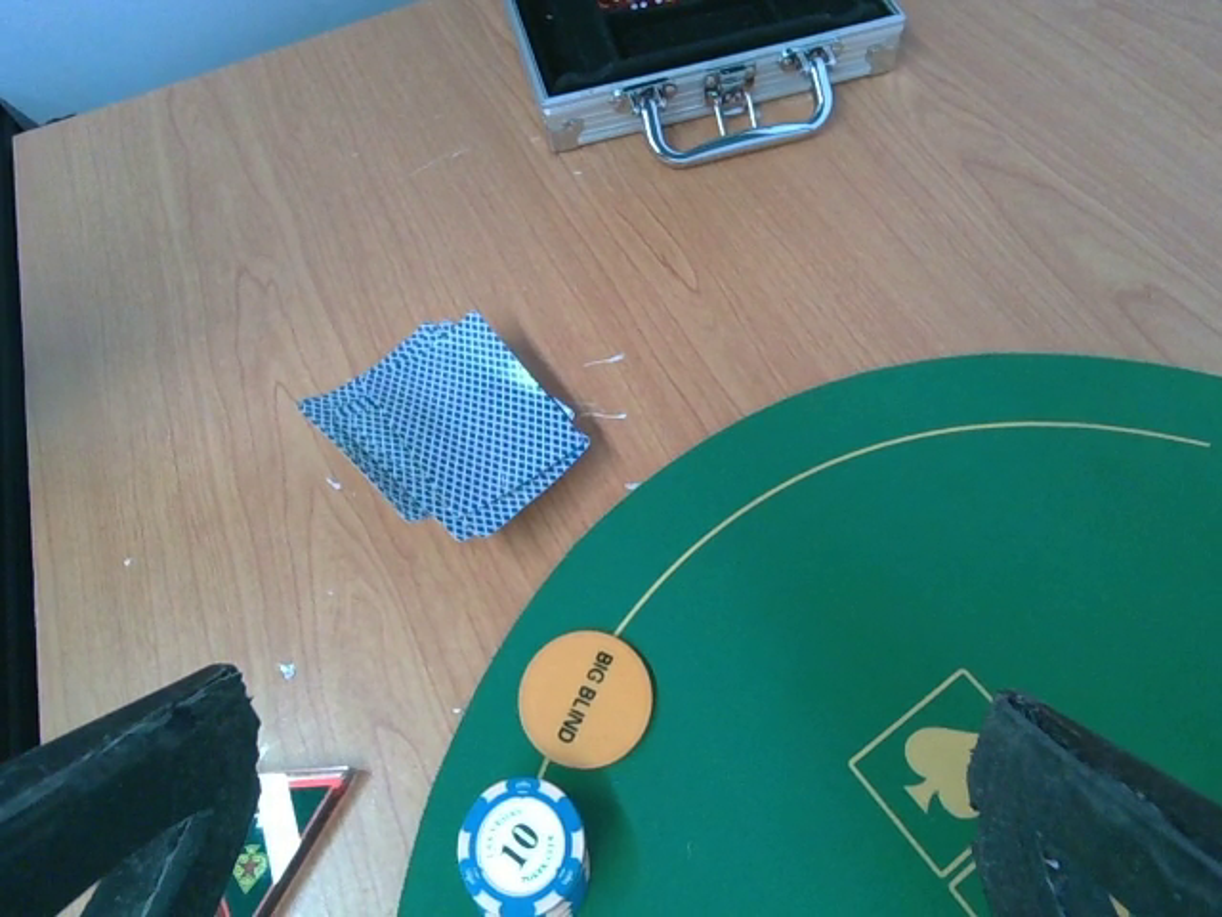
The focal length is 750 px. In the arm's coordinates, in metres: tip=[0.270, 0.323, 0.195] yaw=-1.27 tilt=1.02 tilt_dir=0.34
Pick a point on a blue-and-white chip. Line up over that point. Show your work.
Blue-and-white chip: pixel (524, 864)
Spot straight below the gripper: (656, 825)
Offset right in the image ≈ -0.041 m
Offset up in the image ≈ -0.013 m
Image right, in the arm's axes = (cos(yaw), sin(yaw)) = (cos(-1.27), sin(-1.27)) = (0.296, -0.955)
Image up, in the arm's axes = (-sin(yaw), cos(yaw)) = (0.955, 0.296)
Move = offset right * image right + offset up * image up = -0.041 * (0.296, -0.955) + (-0.013) * (0.955, 0.296) = (-0.025, 0.035) m
Goal = tip + move = (0.270, 0.323) + (-0.025, 0.035) = (0.245, 0.358) m
Length of the move = sqrt((-0.025)^2 + 0.035^2) = 0.043 m
Already lined up (within 0.02 m)? 0.043 >= 0.02, so no
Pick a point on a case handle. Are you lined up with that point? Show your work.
Case handle: pixel (646, 100)
Spot straight below the gripper: (656, 825)
Offset right in the image ≈ 0.004 m
Offset up in the image ≈ 0.348 m
Image right, in the arm's axes = (cos(yaw), sin(yaw)) = (cos(-1.27), sin(-1.27)) = (0.296, -0.955)
Image up, in the arm's axes = (-sin(yaw), cos(yaw)) = (0.955, 0.296)
Move = offset right * image right + offset up * image up = 0.004 * (0.296, -0.955) + 0.348 * (0.955, 0.296) = (0.334, 0.099) m
Goal = tip + move = (0.270, 0.323) + (0.334, 0.099) = (0.604, 0.422) m
Length of the move = sqrt(0.334^2 + 0.099^2) = 0.348 m
Lined up (within 0.02 m)? 0.348 >= 0.02, so no
